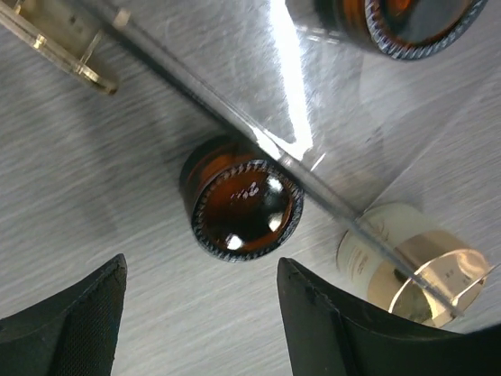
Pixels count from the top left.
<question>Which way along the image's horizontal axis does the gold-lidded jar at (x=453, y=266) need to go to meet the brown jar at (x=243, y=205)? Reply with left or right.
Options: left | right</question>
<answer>left</answer>
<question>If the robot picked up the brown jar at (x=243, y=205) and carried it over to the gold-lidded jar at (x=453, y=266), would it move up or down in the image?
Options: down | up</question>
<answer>down</answer>
